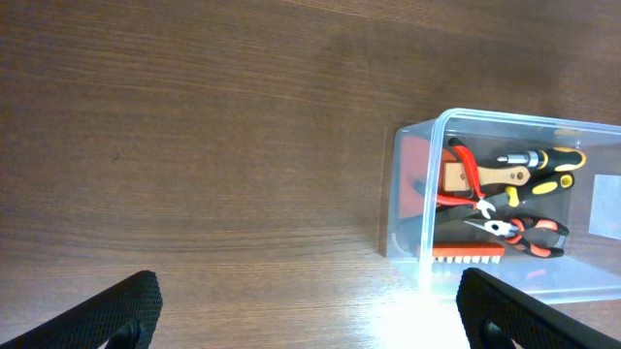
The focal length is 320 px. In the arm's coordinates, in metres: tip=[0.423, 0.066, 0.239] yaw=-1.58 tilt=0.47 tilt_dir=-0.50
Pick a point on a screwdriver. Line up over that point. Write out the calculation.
Screwdriver: at (559, 159)
Where the gripper would land: (255, 196)
Offset right in the picture: about 0.385 m
Offset up in the picture: about 0.044 m
Picture right, in the arm's axes = (cos(yaw), sin(yaw)) = (cos(-1.58), sin(-1.58)) = (-0.009, -1.000)
Picture up, in the arm's axes = (-sin(yaw), cos(yaw)) = (1.000, -0.009)
Move = offset right * picture right + offset up * picture up = 0.385 * (-0.009, -1.000) + 0.044 * (1.000, -0.009) = (0.041, -0.385) m
Goal = tip + move = (0.423, 0.066) + (0.041, -0.385) = (0.464, -0.319) m
Length of the move = sqrt(0.041^2 + (-0.385)^2) = 0.387 m
Lined up already (within 0.02 m)? 0.387 >= 0.02, so no
